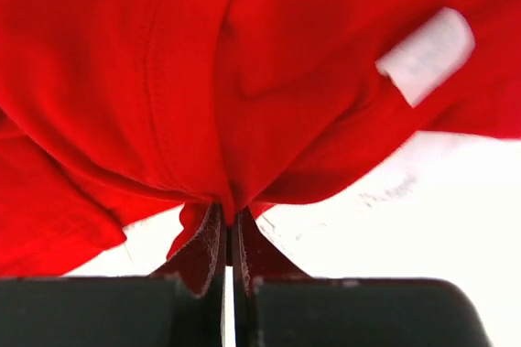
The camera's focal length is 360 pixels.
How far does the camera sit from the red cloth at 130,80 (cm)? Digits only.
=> 13.1
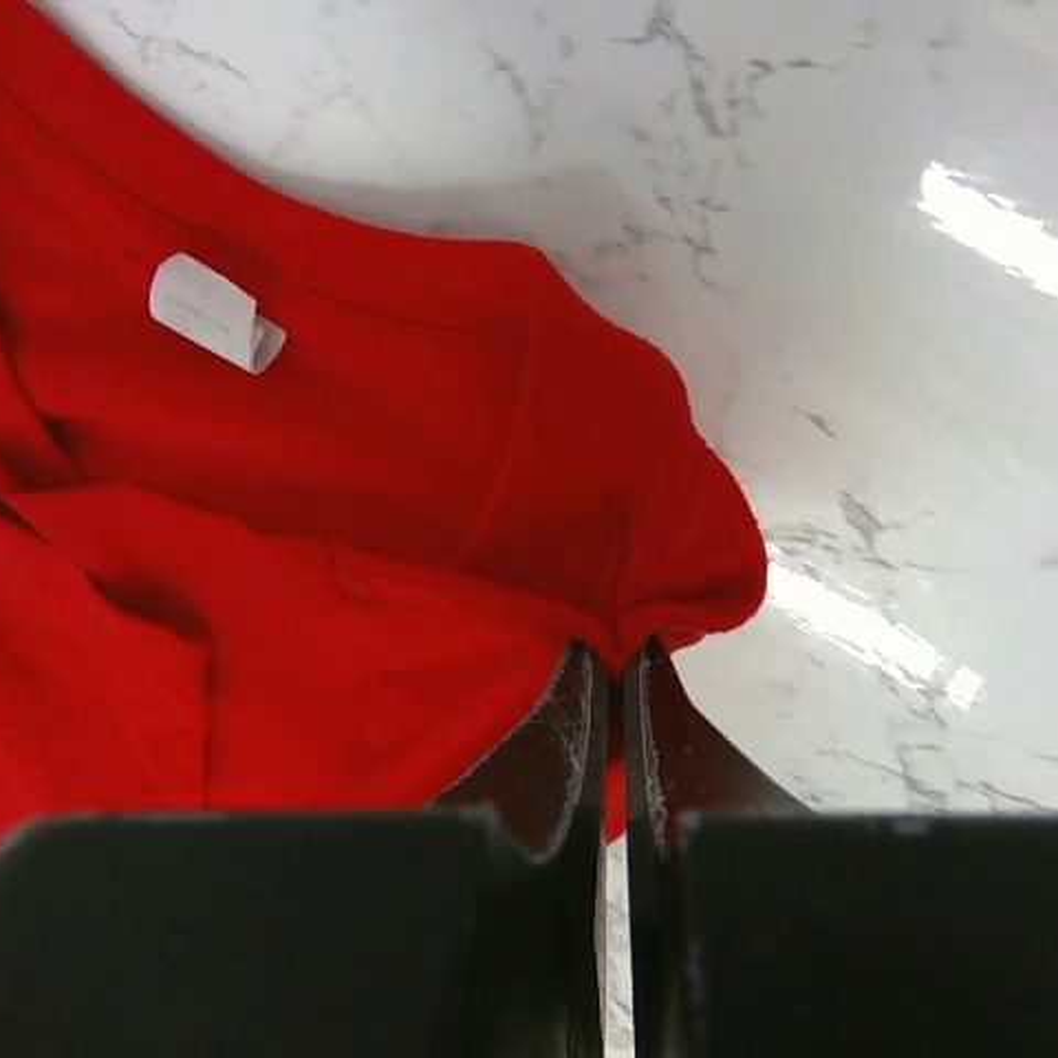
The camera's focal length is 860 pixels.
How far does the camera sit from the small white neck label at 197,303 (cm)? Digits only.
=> 17.5
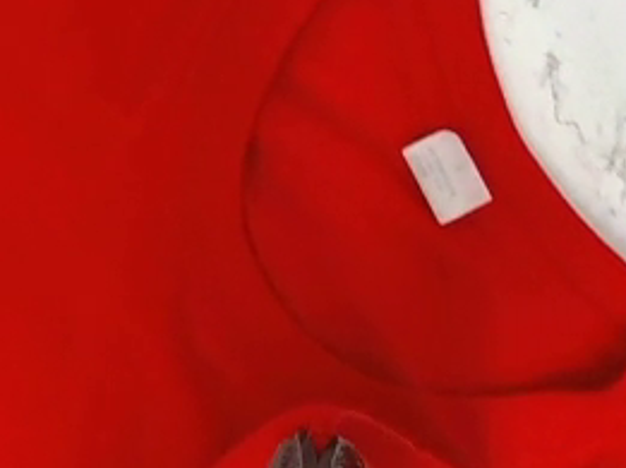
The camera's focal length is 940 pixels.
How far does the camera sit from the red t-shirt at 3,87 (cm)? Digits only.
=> 28.7
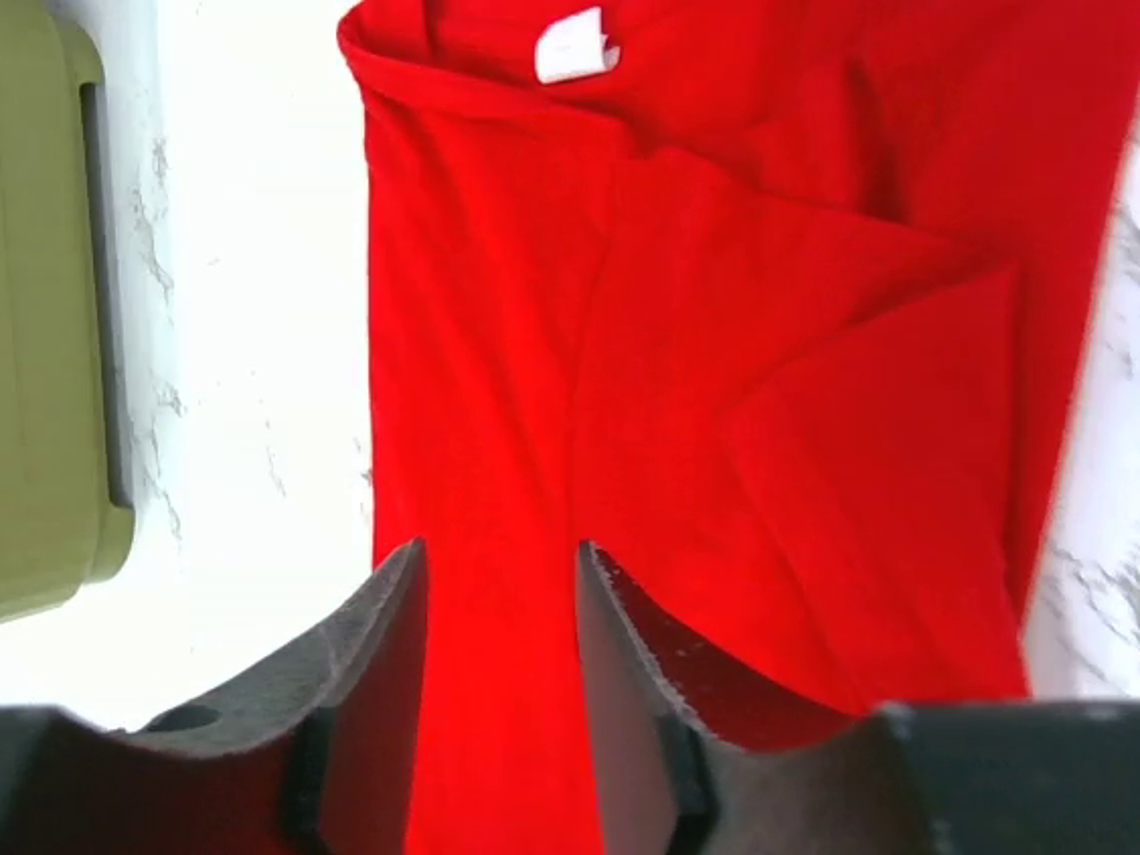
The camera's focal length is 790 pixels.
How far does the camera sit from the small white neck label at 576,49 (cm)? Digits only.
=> 25.1
